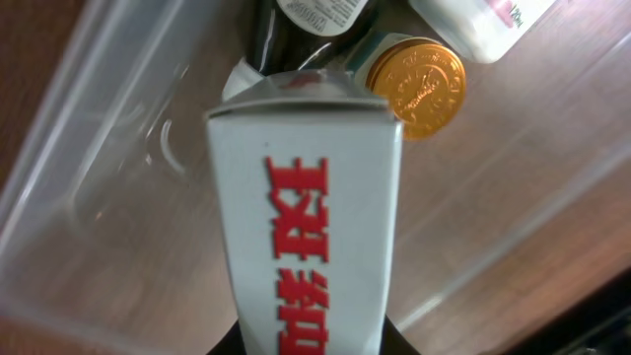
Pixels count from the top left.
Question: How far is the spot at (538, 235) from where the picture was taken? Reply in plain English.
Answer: The spot at (538, 235) lies at roughly 25.2 centimeters from the camera.

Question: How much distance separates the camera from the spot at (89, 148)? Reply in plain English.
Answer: The depth of the spot at (89, 148) is 17.9 centimeters.

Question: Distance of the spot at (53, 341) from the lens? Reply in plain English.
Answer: The picture puts the spot at (53, 341) at a depth of 24.8 centimeters.

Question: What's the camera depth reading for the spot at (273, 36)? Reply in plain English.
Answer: The camera is separated from the spot at (273, 36) by 13.1 centimeters.

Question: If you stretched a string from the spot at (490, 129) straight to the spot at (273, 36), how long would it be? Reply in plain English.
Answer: The spot at (273, 36) lies at a distance from the spot at (490, 129) of about 14.8 centimeters.

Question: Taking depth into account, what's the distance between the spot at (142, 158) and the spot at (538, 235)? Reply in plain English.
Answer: Between the spot at (142, 158) and the spot at (538, 235), the distance is 29.1 centimeters.

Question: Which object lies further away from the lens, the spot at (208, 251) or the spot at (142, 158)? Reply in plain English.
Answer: Depth comparison of the spot at (208, 251) and the spot at (142, 158): the farther is the spot at (208, 251).

